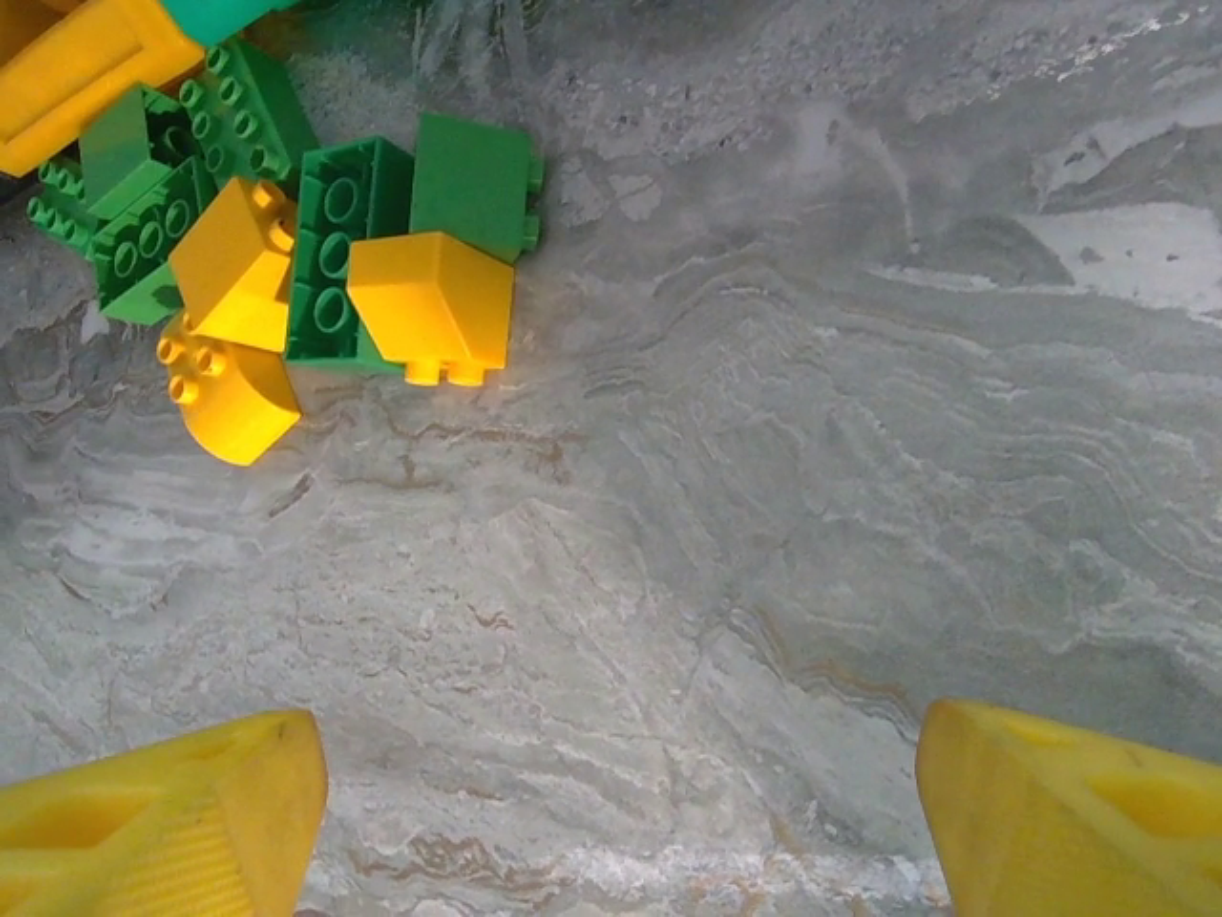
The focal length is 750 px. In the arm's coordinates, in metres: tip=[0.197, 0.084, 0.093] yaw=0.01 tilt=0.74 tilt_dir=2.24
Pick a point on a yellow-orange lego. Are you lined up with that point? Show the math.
Yellow-orange lego: pixel (430, 297)
Spot straight below the gripper: (800, 655)
Offset right in the image ≈ -0.079 m
Offset up in the image ≈ 0.087 m
Image right, in the arm's axes = (cos(yaw), sin(yaw)) = (cos(0.01), sin(0.01)) = (1.000, 0.010)
Image up, in the arm's axes = (-sin(yaw), cos(yaw)) = (-0.010, 1.000)
Move = offset right × image right + offset up × image up = -0.079 × (1.000, 0.010) + 0.087 × (-0.010, 1.000) = (-0.080, 0.086) m
Target = tip + move = (0.197, 0.084) + (-0.080, 0.086) = (0.117, 0.170) m
Distance to move = √((-0.080)² + 0.086²) = 0.117 m
Lined up (within 0.02 m)? 0.117 ≥ 0.02, so no
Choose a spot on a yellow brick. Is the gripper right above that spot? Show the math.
Yellow brick: pixel (231, 262)
Spot straight below the gripper: (800, 655)
Offset right in the image ≈ -0.154 m
Offset up in the image ≈ 0.111 m
Image right, in the arm's axes = (cos(yaw), sin(yaw)) = (cos(0.01), sin(0.01)) = (1.000, 0.010)
Image up, in the arm's axes = (-sin(yaw), cos(yaw)) = (-0.010, 1.000)
Move = offset right × image right + offset up × image up = -0.154 × (1.000, 0.010) + 0.111 × (-0.010, 1.000) = (-0.155, 0.109) m
Target = tip + move = (0.197, 0.084) + (-0.155, 0.109) = (0.042, 0.193) m
Distance to move = √((-0.155)² + 0.109²) = 0.189 m
Lined up (within 0.02 m)? 0.189 ≥ 0.02, so no
